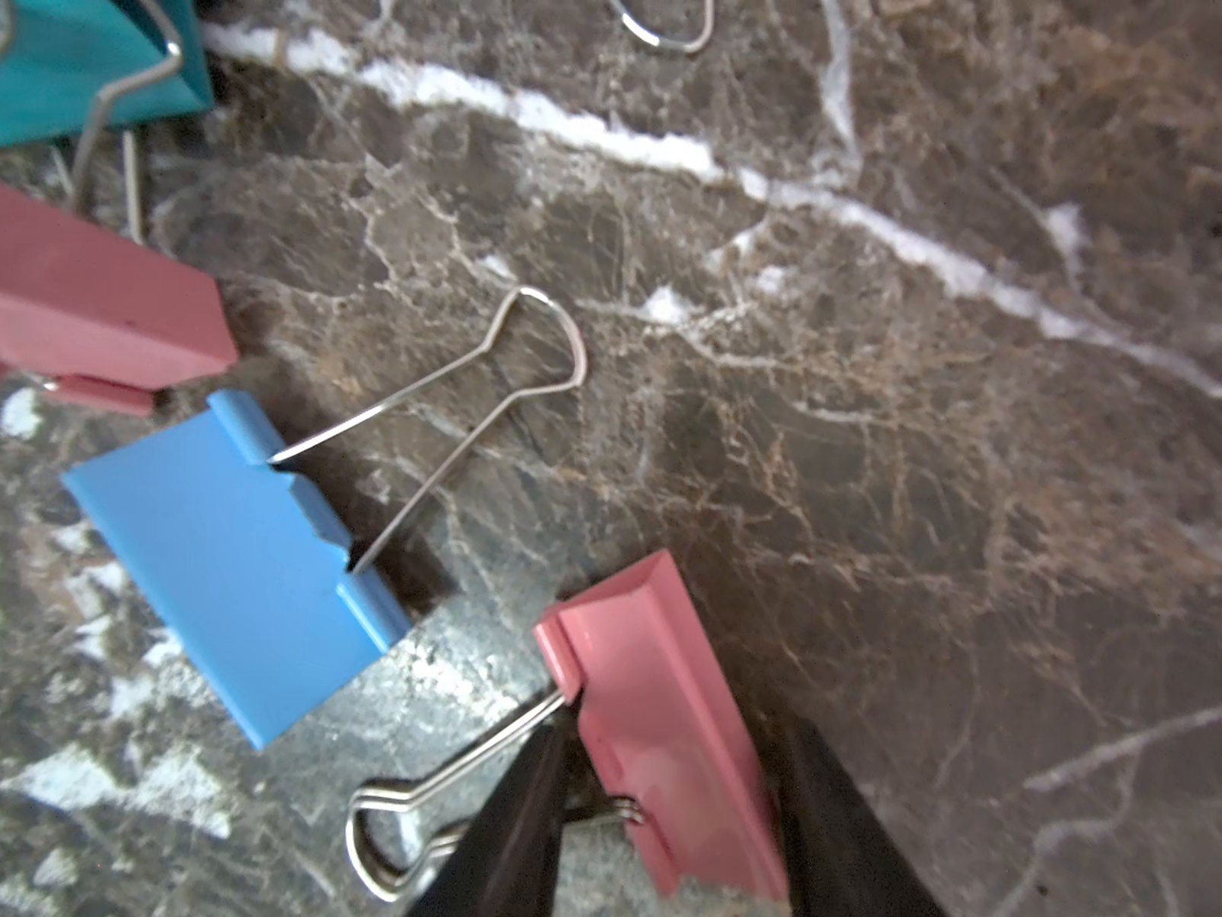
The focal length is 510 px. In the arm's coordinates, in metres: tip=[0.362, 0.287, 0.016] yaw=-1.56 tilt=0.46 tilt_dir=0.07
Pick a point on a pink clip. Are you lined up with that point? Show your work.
Pink clip: pixel (622, 641)
Where the gripper would land: (668, 753)
Error right in the picture ≈ -0.008 m
Error up in the picture ≈ 0.023 m
Picture right, in the arm's axes = (cos(yaw), sin(yaw)) = (cos(-1.56), sin(-1.56)) = (0.011, -1.000)
Picture up, in the arm's axes = (-sin(yaw), cos(yaw)) = (1.000, 0.011)
Move = error right × picture right + error up × picture up = -0.008 × (0.011, -1.000) + 0.023 × (1.000, 0.011) = (0.023, 0.008) m
New position = tip + move = (0.362, 0.287) + (0.023, 0.008) = (0.385, 0.295) m
Distance to move = √(0.023² + 0.008²) = 0.024 m
Lined up (within 0.02 m)? 0.024 ≥ 0.02, so no
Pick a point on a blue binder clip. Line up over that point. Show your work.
Blue binder clip: pixel (225, 533)
Where the gripper would land: (668, 753)
Error right in the picture ≈ -0.074 m
Error up in the picture ≈ 0.039 m
Picture right, in the arm's axes = (cos(yaw), sin(yaw)) = (cos(-1.56), sin(-1.56)) = (0.011, -1.000)
Picture up, in the arm's axes = (-sin(yaw), cos(yaw)) = (1.000, 0.011)
Move = error right × picture right + error up × picture up = -0.074 × (0.011, -1.000) + 0.039 × (1.000, 0.011) = (0.038, 0.074) m
New position = tip + move = (0.362, 0.287) + (0.038, 0.074) = (0.400, 0.361) m
Distance to move = √(0.038² + 0.074²) = 0.083 m
Already lined up (within 0.02 m)? 0.083 ≥ 0.02, so no
